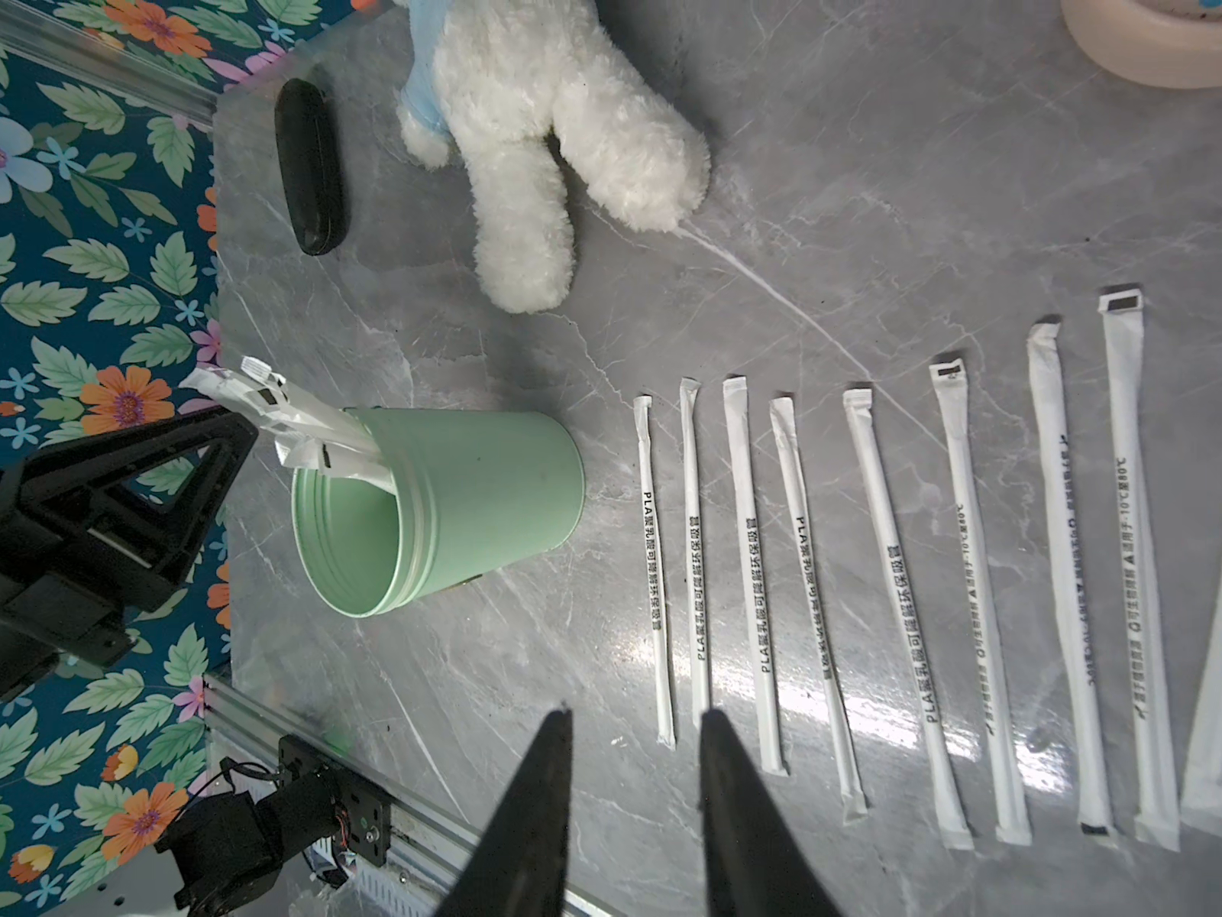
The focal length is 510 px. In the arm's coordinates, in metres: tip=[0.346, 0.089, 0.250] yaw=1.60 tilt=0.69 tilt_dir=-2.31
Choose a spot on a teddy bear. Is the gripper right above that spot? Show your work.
Teddy bear: pixel (522, 71)
Spot straight below the gripper: (831, 539)
Offset right in the picture ≈ -0.154 m
Offset up in the picture ≈ 0.252 m
Picture right, in the arm's axes = (cos(yaw), sin(yaw)) = (cos(1.60), sin(1.60)) = (-0.029, 1.000)
Picture up, in the arm's axes = (-sin(yaw), cos(yaw)) = (-1.000, -0.029)
Move = offset right × picture right + offset up × picture up = -0.154 × (-0.029, 1.000) + 0.252 × (-1.000, -0.029) = (-0.248, -0.161) m
Target = tip + move = (0.346, 0.089) + (-0.248, -0.161) = (0.098, -0.072) m
Length of the move = √((-0.248)² + (-0.161)²) = 0.296 m
Lined up (within 0.02 m)? 0.296 ≥ 0.02, so no
